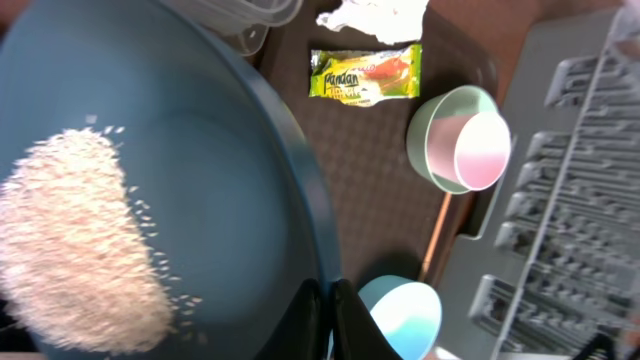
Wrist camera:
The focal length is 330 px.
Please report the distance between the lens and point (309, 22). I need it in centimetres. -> Roughly 30.6 centimetres.
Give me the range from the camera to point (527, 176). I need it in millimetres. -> Around 402 millimetres.
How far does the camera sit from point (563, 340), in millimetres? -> Its depth is about 593 millimetres.
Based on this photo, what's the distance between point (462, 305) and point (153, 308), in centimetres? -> That's roughly 39.2 centimetres.
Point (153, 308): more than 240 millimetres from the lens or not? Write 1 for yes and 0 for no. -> 0
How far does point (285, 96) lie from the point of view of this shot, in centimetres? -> Point (285, 96) sits about 30.9 centimetres away.
